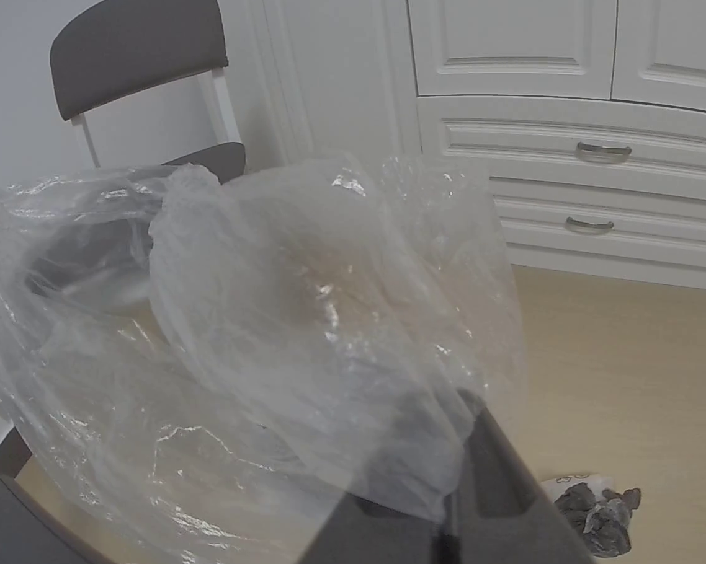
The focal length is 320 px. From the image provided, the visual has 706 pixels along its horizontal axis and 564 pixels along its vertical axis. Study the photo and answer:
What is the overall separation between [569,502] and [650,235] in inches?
22.91

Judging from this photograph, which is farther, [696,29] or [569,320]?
[569,320]

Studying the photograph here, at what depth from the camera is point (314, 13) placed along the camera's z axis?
0.594m

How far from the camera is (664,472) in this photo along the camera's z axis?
32.8 cm

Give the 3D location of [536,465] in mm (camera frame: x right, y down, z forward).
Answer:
(273, 310, 435)

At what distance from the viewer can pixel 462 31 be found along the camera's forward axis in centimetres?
46.6

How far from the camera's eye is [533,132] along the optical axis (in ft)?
1.684

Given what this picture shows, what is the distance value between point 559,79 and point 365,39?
419 millimetres

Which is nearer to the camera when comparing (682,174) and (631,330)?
(682,174)

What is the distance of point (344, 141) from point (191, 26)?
0.448 m

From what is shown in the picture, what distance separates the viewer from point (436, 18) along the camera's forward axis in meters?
0.475

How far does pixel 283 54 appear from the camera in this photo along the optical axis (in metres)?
0.713

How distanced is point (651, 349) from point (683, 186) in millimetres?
344

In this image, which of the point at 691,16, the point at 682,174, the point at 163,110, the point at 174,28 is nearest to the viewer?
the point at 691,16

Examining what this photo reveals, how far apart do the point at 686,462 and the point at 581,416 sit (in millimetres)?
205

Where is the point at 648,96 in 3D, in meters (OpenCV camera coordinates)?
(0.505, -0.316, 0.344)

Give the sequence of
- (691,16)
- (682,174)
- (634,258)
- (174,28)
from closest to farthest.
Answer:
(691,16), (682,174), (174,28), (634,258)

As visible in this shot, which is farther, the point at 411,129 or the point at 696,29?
the point at 411,129

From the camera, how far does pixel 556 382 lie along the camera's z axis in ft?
1.708

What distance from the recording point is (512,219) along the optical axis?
684 millimetres

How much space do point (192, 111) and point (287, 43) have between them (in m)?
0.676

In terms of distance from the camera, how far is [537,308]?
0.657 m

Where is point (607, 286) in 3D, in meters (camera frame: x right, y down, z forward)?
(0.608, 0.032, 0.626)
